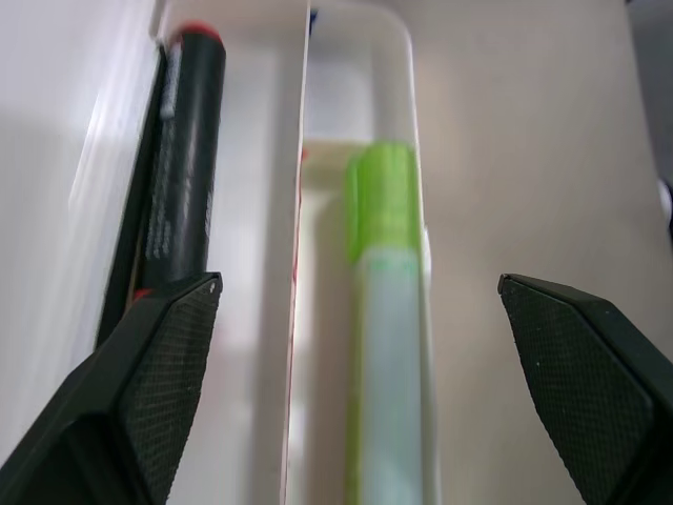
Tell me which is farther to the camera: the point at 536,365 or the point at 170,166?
the point at 170,166

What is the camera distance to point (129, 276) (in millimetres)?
128

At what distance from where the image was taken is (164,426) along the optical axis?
0.222 feet

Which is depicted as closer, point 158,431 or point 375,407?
point 158,431

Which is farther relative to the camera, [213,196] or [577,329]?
[213,196]

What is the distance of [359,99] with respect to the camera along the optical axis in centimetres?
16.8

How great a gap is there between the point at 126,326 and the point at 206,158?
0.270ft

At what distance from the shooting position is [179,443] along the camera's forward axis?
0.245 feet

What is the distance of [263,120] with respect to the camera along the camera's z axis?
156mm

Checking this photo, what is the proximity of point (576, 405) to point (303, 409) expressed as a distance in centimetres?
7.8

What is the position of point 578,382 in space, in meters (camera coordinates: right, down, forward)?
(0.042, 0.023, 0.072)

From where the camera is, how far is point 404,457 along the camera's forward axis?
11.1cm

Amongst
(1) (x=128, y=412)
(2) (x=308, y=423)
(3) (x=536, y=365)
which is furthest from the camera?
(2) (x=308, y=423)

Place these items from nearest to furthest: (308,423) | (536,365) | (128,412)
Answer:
(128,412), (536,365), (308,423)

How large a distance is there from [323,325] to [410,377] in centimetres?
3.3

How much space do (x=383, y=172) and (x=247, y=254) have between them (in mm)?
54

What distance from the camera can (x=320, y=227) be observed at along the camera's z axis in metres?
0.146

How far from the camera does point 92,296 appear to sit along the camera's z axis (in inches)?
4.95

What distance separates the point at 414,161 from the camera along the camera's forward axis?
0.478 feet

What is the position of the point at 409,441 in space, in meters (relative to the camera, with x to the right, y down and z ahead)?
(0.020, 0.051, 0.112)

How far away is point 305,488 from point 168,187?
0.099 m

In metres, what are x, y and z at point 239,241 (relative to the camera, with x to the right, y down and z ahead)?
(-0.033, -0.004, 0.142)

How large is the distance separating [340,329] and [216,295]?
0.048 m
